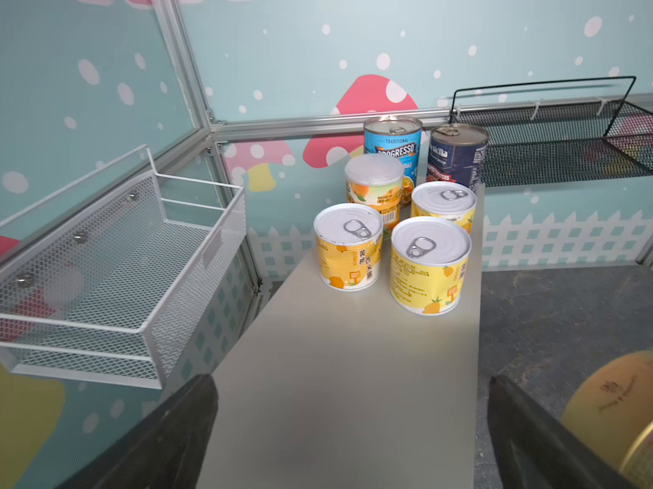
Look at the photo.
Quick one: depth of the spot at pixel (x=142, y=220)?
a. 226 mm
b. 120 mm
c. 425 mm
c
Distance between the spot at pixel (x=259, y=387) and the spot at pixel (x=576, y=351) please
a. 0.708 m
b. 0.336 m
a
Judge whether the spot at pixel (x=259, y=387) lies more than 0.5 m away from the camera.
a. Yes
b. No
b
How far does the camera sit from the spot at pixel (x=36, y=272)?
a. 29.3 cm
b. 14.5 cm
a
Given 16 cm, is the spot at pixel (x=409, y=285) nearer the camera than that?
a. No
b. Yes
a
